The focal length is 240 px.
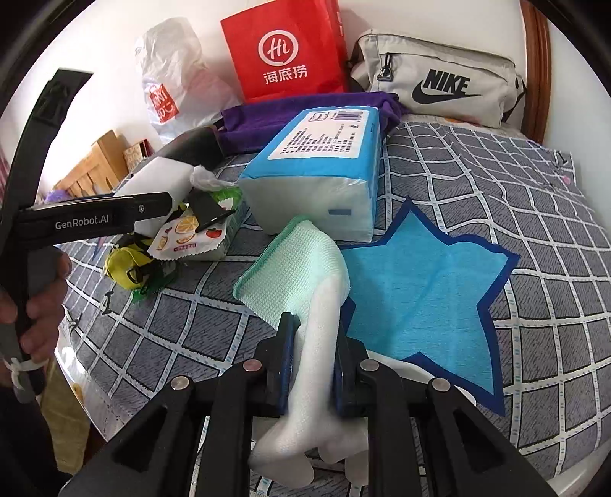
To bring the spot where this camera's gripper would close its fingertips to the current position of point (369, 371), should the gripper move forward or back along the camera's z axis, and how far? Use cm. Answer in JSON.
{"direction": "back", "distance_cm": 5.5}

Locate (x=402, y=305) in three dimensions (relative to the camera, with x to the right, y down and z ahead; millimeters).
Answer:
(53, 26, 125)

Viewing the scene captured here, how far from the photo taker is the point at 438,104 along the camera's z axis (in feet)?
1.04

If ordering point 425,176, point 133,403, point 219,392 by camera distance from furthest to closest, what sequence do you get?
point 425,176, point 133,403, point 219,392

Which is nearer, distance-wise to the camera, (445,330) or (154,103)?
(445,330)

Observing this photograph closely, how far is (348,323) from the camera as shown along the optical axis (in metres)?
0.13

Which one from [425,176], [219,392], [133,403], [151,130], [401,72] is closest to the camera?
[219,392]

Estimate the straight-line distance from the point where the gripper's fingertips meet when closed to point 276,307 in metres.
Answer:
0.03

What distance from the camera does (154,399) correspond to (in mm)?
53

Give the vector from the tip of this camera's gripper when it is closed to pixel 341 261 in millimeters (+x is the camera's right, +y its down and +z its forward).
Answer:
(16, -36, 3)

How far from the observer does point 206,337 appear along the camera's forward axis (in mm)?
137

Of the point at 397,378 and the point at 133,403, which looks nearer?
the point at 397,378

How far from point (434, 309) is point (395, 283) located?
0.094 feet

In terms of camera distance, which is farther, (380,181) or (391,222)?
(380,181)

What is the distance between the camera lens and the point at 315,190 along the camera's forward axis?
141mm

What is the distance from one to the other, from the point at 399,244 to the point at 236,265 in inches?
4.64

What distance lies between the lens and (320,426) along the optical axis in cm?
6.6

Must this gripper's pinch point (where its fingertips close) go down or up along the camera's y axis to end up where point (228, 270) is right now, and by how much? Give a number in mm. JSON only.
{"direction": "up", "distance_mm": 29}

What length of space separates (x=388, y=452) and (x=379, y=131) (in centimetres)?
24.1

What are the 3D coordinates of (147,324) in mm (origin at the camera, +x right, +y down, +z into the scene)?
(-131, 52, 151)

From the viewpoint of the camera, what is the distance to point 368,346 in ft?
0.38

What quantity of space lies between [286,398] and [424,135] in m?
0.34

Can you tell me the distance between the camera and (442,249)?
143 millimetres

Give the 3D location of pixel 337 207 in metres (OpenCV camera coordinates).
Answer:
(0.017, -0.033, 0.147)

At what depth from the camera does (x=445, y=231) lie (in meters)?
0.15

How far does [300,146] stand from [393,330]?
0.14m

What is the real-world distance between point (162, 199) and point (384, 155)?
0.23 meters
